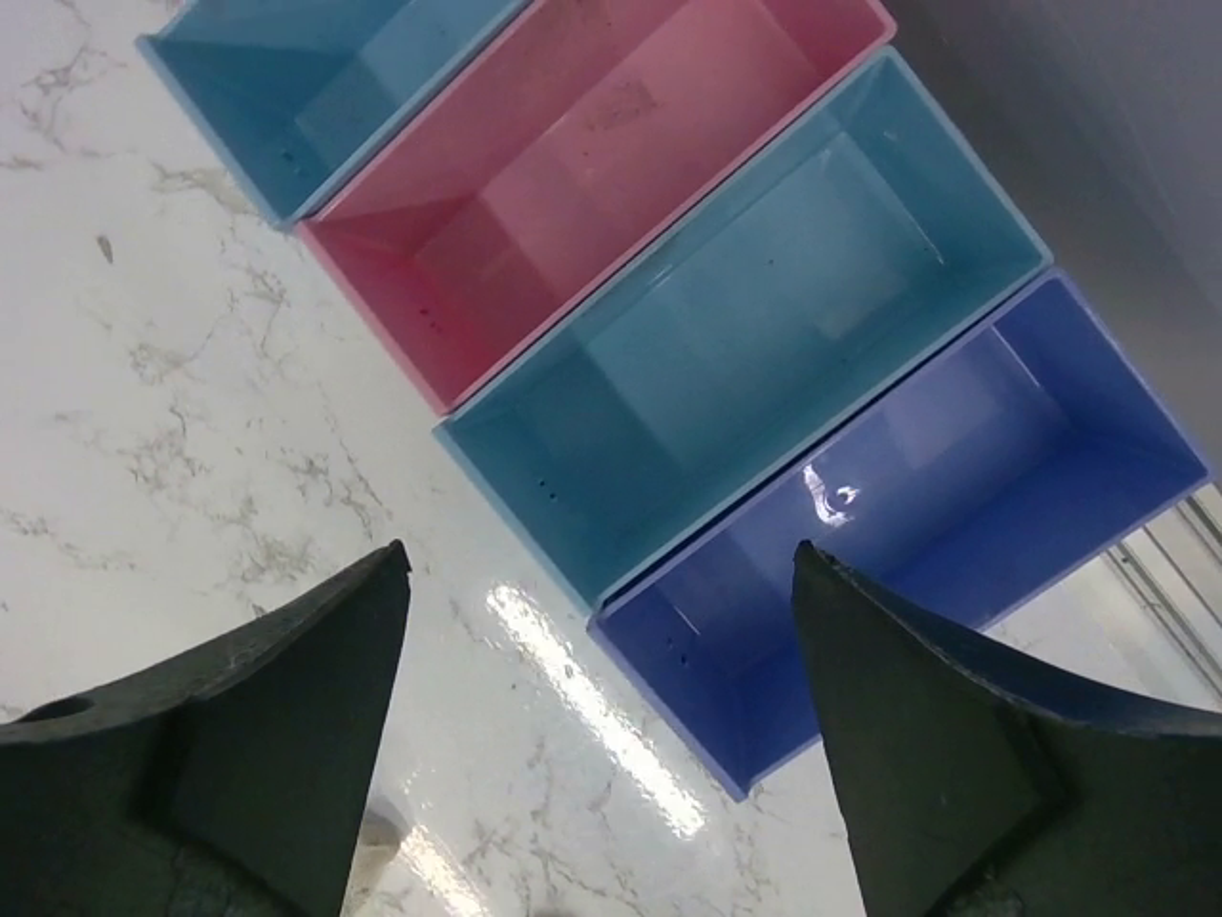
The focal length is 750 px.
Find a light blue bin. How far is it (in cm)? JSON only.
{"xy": [863, 239], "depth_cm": 26.9}
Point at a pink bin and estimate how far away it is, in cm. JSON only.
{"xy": [604, 113], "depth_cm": 27.7}
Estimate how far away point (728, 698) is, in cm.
27.8
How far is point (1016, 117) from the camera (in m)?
0.242
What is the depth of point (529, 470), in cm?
26.5
